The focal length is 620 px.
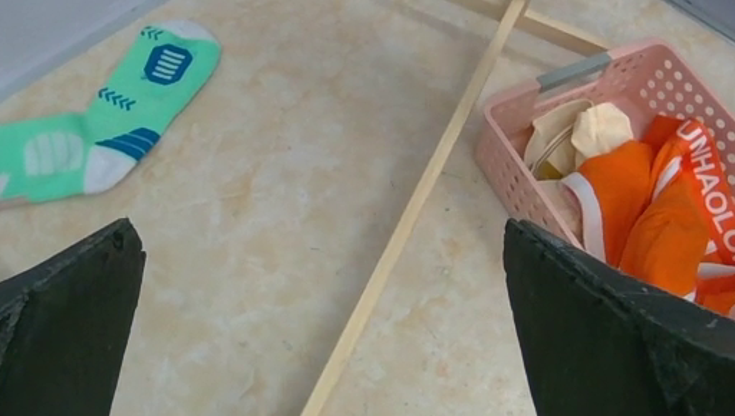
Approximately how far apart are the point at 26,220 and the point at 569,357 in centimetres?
56.9

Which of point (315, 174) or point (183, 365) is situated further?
point (315, 174)

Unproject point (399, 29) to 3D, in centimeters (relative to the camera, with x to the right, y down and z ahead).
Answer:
(3.6, -20.4, 69.8)

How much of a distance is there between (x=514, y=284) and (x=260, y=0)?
2.071 ft

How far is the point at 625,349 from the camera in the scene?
0.095 m

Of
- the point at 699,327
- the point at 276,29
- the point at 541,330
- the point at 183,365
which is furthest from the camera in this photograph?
the point at 276,29

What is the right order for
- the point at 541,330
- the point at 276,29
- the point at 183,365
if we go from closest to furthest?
the point at 541,330
the point at 183,365
the point at 276,29

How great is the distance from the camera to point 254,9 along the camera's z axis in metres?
0.694

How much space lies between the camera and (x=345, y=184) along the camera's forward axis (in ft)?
1.992

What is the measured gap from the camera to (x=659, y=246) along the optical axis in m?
0.510

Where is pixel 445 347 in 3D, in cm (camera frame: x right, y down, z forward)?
(6.5, 11.9, 54.8)

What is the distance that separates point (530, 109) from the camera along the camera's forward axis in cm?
60.2

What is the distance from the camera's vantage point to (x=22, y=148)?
562mm

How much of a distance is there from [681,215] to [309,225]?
31.8 centimetres

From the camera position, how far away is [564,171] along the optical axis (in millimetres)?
600

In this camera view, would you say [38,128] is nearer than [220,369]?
No

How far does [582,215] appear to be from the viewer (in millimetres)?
556

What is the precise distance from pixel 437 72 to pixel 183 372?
39.9cm

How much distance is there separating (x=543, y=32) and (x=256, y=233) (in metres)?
0.374

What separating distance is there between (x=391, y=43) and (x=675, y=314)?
62.8 cm

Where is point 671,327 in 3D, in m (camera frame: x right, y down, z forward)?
(0.041, 0.016, 0.089)

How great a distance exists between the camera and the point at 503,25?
61.5 centimetres

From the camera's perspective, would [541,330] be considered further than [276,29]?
No
